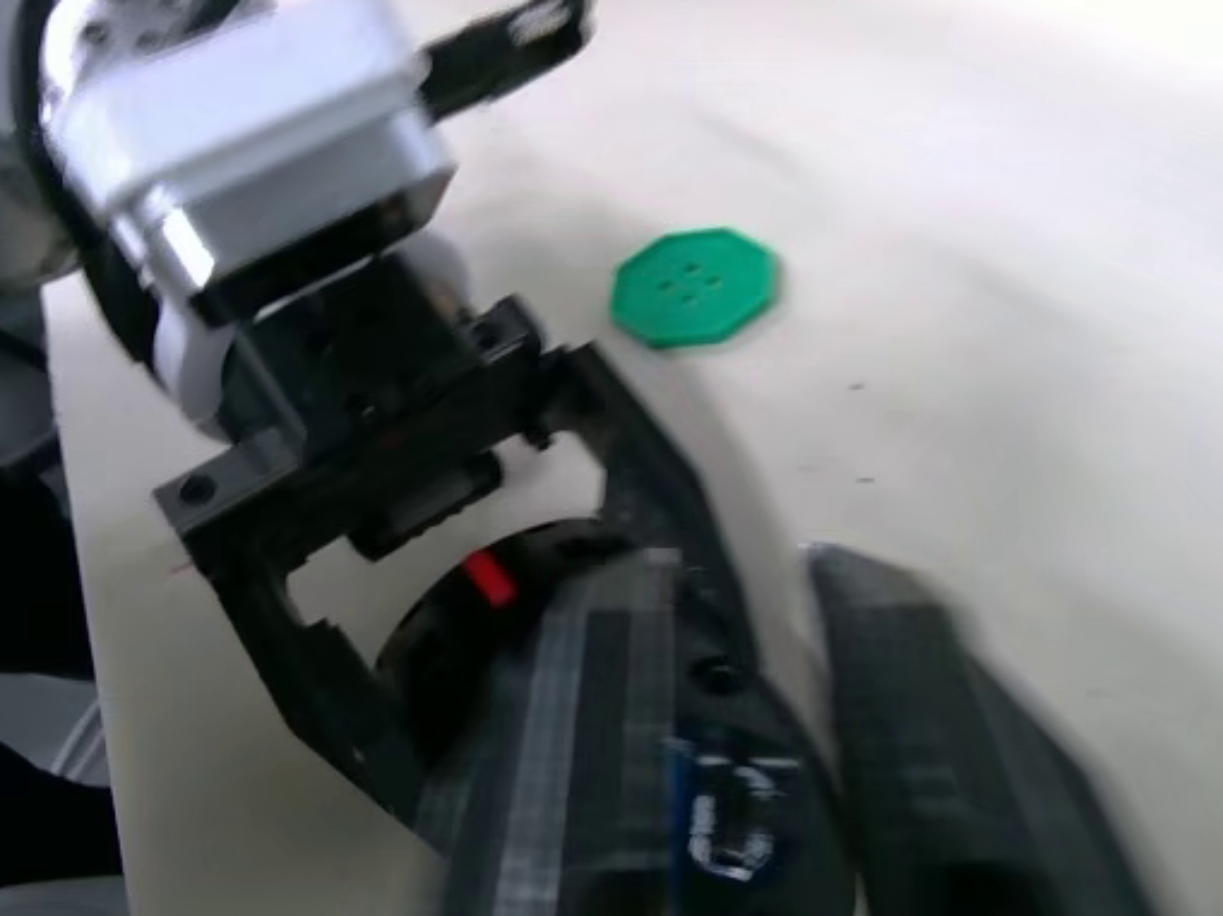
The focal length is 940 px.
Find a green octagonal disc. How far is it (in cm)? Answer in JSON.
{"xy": [695, 284], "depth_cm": 25.3}
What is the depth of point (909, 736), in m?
0.066
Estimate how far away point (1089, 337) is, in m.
0.211
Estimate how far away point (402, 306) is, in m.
0.165
